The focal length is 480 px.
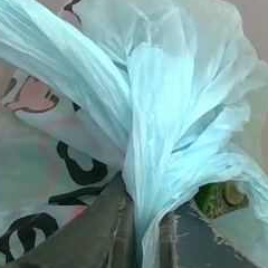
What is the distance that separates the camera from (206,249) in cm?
8.5

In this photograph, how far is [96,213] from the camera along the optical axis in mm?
105

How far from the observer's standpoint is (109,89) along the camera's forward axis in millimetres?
130

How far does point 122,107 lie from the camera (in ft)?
0.426

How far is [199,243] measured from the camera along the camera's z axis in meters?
0.088

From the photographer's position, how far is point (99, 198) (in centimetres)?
11.3
